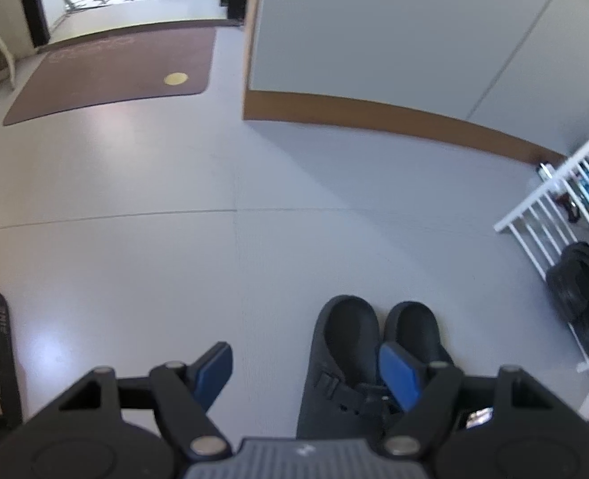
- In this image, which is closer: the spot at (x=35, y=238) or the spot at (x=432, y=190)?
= spot at (x=35, y=238)
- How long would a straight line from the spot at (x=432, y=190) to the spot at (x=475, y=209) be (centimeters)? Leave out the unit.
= 11.7
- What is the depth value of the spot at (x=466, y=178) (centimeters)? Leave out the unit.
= 70.4
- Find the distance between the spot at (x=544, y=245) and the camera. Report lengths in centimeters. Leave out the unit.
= 64.8
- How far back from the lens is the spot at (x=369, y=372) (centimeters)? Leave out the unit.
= 41.5
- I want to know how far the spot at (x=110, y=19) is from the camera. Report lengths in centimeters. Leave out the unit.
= 81.3
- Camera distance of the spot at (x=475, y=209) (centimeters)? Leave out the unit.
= 66.2
